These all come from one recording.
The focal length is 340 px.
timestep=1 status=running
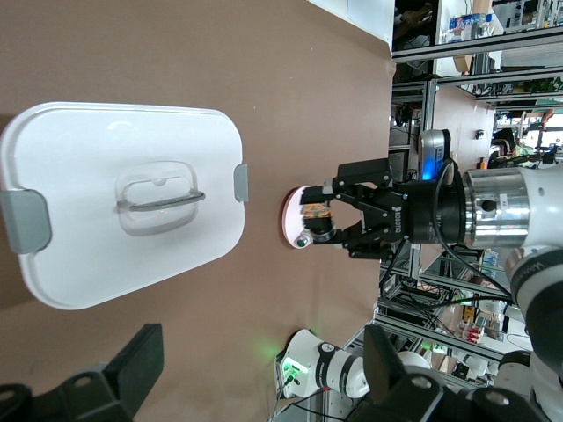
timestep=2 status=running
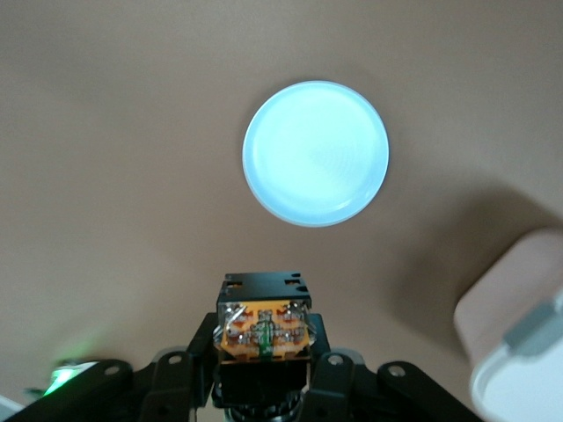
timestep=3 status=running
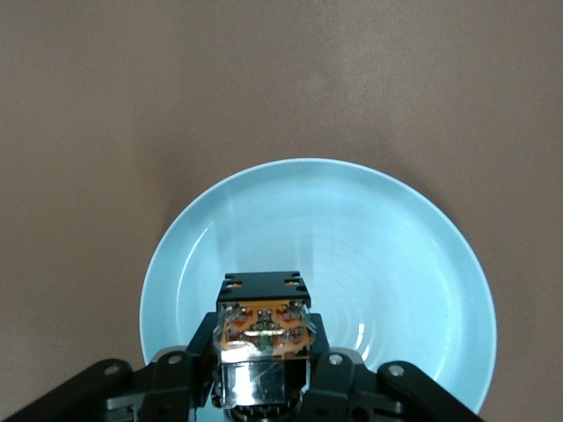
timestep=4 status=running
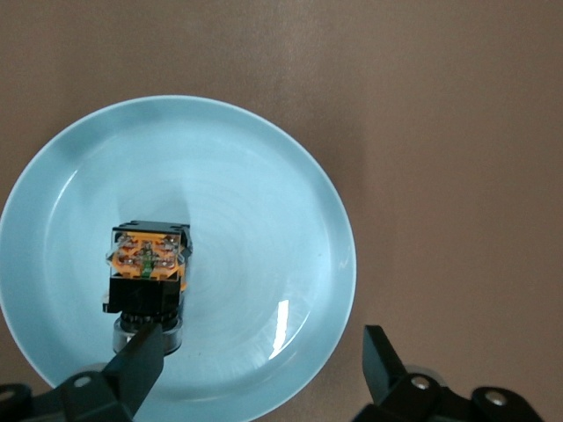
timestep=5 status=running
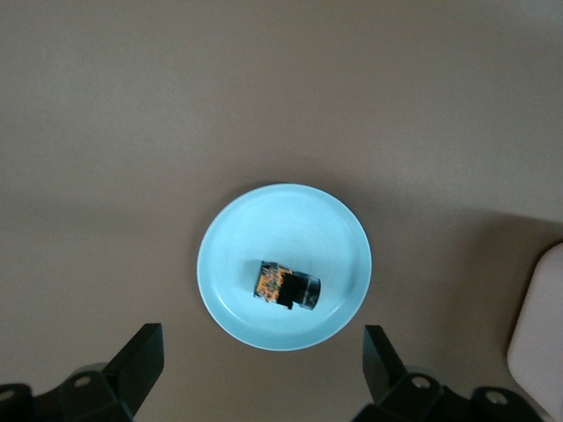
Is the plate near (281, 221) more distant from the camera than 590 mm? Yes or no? No
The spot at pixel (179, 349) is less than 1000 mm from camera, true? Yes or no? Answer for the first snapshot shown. Yes
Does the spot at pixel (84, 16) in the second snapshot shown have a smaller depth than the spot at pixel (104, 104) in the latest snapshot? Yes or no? No
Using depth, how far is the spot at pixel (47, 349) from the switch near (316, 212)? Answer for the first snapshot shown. 463 mm
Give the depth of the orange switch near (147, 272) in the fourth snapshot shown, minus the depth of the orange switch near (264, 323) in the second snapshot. 43 mm
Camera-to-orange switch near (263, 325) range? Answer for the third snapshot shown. 123 mm
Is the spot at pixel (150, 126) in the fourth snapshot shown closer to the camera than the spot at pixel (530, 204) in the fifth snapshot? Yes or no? Yes
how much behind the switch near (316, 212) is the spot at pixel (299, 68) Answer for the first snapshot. 489 mm
